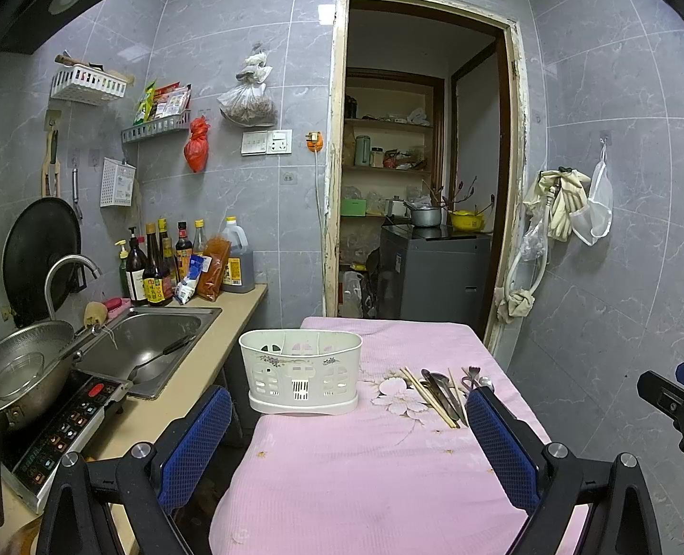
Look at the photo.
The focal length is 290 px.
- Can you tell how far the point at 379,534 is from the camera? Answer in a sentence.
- The point at 379,534 has a depth from the camera of 23.1 cm.
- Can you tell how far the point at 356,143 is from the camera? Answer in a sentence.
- The point at 356,143 has a depth from the camera of 210.8 cm.
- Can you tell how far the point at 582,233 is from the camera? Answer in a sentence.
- The point at 582,233 has a depth from the camera of 66.7 cm.
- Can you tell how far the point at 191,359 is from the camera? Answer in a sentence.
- The point at 191,359 has a depth from the camera of 55.6 cm.
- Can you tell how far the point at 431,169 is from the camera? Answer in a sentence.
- The point at 431,169 has a depth from the camera of 212.9 cm.
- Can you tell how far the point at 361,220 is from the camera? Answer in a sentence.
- The point at 361,220 has a depth from the camera of 223.9 cm.
